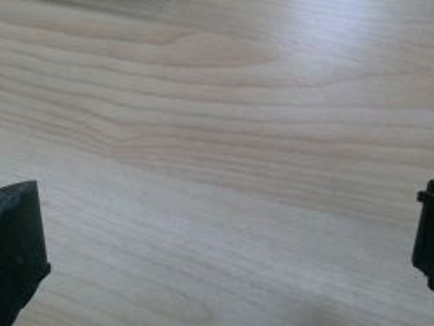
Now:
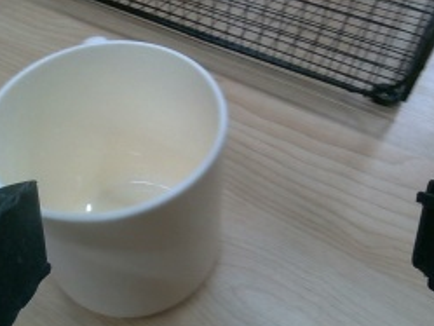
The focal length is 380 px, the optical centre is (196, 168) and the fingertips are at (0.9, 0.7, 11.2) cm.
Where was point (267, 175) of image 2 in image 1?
[11, 86]
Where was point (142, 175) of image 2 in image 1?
out of view
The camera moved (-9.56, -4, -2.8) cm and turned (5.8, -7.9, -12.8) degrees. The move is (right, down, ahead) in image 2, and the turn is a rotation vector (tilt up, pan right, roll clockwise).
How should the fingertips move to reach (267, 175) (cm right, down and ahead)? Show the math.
Match in image 1: (11, 86)
Lens distortion: small
Without the rotation = (11, 86) rotated by (-5.8, 7.9, 12.8) degrees = (91, 98)
Shift in x = 91 − 267 = -176 px
Pixels from centre = 91 − 196 = -105 px
Depth = (focal length × move right − pixels from centre × move ahead) / shift = (380 × (-9.56) − (-105) × (-2.8)) / (-176) = (-3632.8 − 294) / (-176) = -3926.8 / (-176) = 22.3 cm
Right of the camera = (x − centre x) × depth / focal length = (267 − 196) × 22.3 / 380 = 4.2 cm
Down from the camera = (y − centre y) × depth / focal length = (175 − 168) × 22.3 / 380 = 0.4 cm
From the fingertips = (right, down, depth) − fingertips = (4.2, 0.4, 22.3) − (0.9, 0.7, 11.2) = (3.3, -0.3, 11.1) cm
Is that point where the fingertips would close? no
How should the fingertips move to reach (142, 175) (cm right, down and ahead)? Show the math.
Match in image 1: out of view, so can't triangulate
Depth by eye ≈ 20.7 cm
Right of the camera = (x − centre x) × depth / focal length = (142 − 196) × 20.7 / 380 = -2.9 cm
Down from the camera = (y − centre y) × depth / focal length = (175 − 168) × 20.7 / 380 = 0.4 cm
From the fingertips = (right, down, depth) − fingertips = (-2.9, 0.4, 20.7) − (0.9, 0.7, 11.2) = (-3.8, -0.3, 9.5) cm
Is that point where the fingertips would close? no
